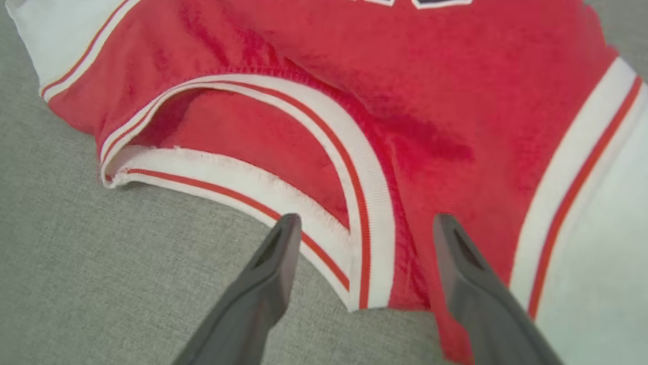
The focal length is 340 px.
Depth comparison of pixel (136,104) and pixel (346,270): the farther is pixel (136,104).
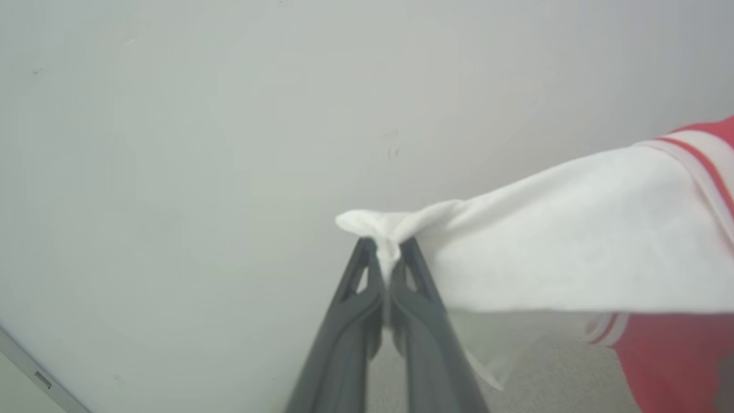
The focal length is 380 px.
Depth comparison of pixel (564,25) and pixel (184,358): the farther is pixel (184,358).
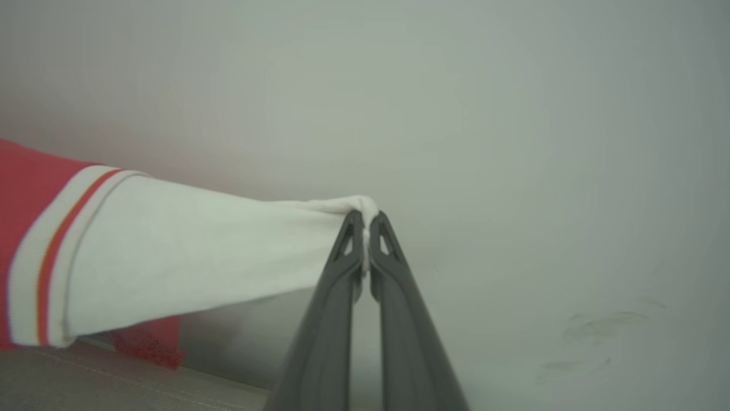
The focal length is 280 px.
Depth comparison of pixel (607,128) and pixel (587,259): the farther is pixel (587,259).
